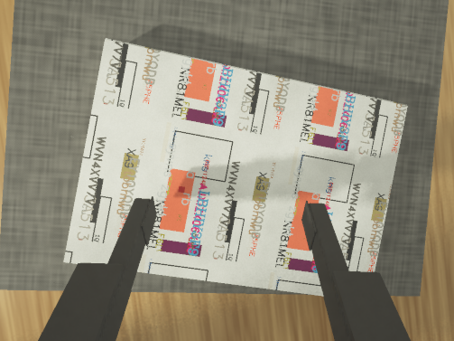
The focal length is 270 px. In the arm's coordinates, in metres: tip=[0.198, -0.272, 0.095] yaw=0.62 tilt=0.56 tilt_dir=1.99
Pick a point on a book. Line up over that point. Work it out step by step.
Book: pixel (231, 169)
Where the gripper would land: (225, 198)
Offset right in the image ≈ 0.003 m
Offset up in the image ≈ 0.020 m
Image right, in the arm's axes = (cos(yaw), sin(yaw)) = (cos(0.62), sin(0.62)) = (0.814, 0.581)
Image up, in the arm's axes = (-sin(yaw), cos(yaw)) = (-0.581, 0.814)
Move = offset right × image right + offset up × image up = 0.003 × (0.814, 0.581) + 0.020 × (-0.581, 0.814) = (-0.009, 0.018) m
Target = tip + move = (0.198, -0.272) + (-0.009, 0.018) = (0.189, -0.254) m
Length of the move = √((-0.009)² + 0.018²) = 0.02012 m
Lined up already (within 0.02 m)? 0.02012 ≥ 0.02, so no
